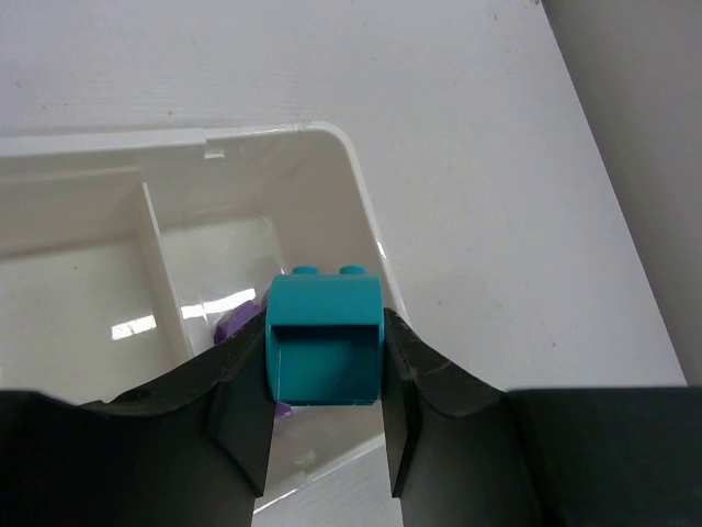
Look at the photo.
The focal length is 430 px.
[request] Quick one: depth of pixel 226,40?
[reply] Approximately 0.292 metres.
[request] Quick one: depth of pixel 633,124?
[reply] Approximately 0.478 metres.
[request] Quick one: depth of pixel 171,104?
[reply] Approximately 0.263 metres.
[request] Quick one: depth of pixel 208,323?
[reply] Approximately 0.240 metres.
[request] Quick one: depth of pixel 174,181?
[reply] Approximately 0.189 metres.
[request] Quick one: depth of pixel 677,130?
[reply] Approximately 0.444 metres.
